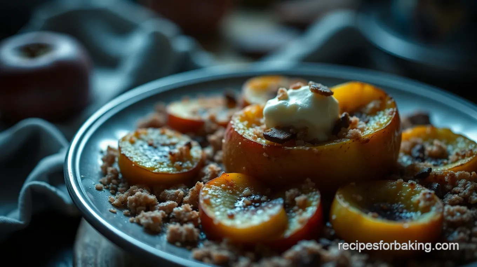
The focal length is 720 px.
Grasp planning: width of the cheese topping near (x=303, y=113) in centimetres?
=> 3.2 centimeters
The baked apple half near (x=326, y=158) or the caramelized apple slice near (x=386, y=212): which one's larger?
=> The baked apple half
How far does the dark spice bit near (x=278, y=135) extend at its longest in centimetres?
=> 1.3 centimeters
